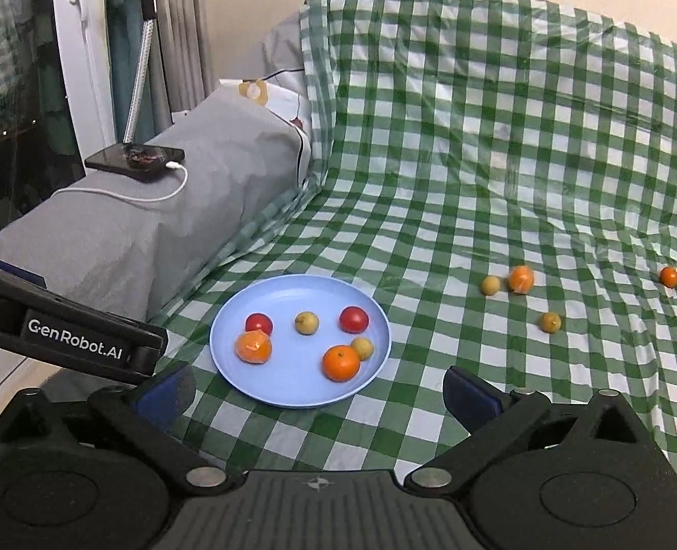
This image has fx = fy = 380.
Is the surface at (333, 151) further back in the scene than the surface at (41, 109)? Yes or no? No
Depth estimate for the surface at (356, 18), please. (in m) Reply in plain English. 0.657m, roughly.
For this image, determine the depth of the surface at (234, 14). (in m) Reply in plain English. I'd say 0.910m.
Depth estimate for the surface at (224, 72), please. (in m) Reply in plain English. Close to 1.031m.
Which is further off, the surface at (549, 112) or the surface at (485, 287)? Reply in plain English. I think the surface at (549, 112).
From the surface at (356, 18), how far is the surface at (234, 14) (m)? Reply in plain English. Close to 0.491m.
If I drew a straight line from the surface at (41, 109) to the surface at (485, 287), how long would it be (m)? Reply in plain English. Straight line: 1.602m.
